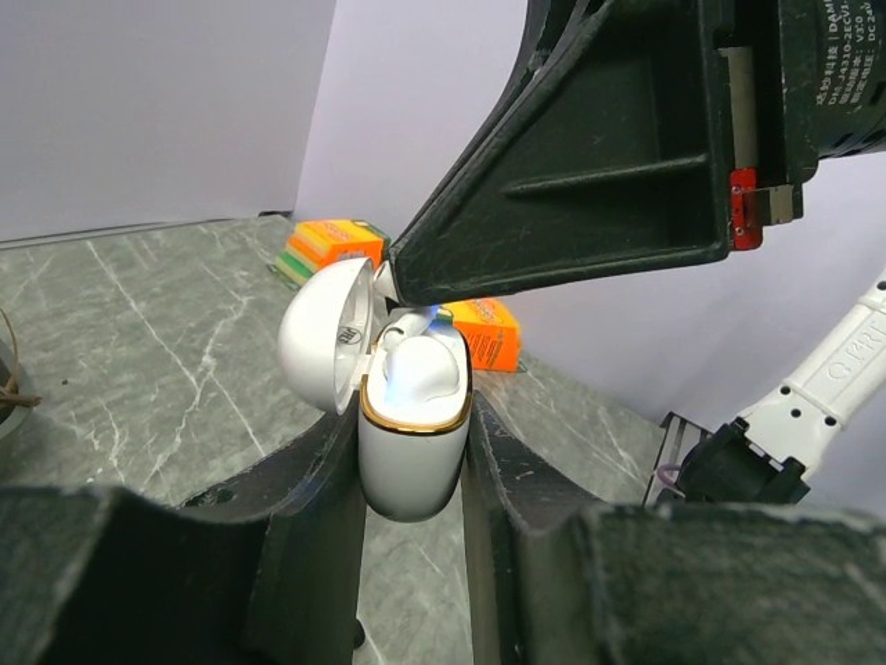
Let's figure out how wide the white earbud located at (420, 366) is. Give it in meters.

0.015 meters

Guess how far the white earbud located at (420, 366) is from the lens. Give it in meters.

0.106 meters

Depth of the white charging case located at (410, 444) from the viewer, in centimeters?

9.8 centimeters

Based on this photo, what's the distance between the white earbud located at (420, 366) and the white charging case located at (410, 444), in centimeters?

1.6 centimeters

